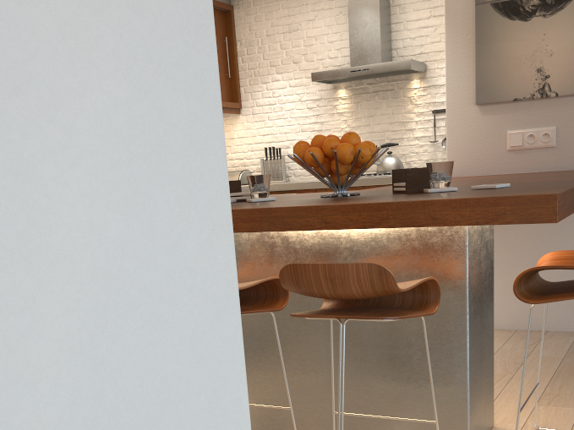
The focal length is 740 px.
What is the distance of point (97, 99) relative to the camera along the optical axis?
680 mm

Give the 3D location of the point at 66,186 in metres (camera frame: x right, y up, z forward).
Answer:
(-0.18, 0.02, 0.64)

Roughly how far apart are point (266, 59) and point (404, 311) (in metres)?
6.26

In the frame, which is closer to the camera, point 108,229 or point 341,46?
point 108,229

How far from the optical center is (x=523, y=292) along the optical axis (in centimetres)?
235

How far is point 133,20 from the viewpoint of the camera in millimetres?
731

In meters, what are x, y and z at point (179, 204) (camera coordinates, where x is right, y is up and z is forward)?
(-0.11, 0.01, 0.78)

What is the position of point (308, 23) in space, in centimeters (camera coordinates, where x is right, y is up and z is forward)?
(22, 186, 790)

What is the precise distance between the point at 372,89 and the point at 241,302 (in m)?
5.36

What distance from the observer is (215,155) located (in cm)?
84

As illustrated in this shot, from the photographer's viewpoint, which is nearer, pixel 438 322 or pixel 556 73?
pixel 438 322

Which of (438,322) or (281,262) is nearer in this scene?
(438,322)

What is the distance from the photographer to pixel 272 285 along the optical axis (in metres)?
2.55

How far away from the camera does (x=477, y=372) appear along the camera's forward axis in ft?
8.29

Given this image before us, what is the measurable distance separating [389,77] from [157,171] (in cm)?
700

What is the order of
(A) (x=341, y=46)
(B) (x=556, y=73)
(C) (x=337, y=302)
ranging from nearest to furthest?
1. (C) (x=337, y=302)
2. (B) (x=556, y=73)
3. (A) (x=341, y=46)

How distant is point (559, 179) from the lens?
2.88 m

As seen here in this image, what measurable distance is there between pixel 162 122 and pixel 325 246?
1.91 meters

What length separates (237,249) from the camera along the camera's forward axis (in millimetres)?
2813

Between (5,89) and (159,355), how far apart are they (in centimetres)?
28

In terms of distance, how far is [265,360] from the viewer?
9.18 ft

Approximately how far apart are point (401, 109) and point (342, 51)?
32.9 inches

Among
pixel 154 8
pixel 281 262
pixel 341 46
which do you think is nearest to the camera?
pixel 154 8
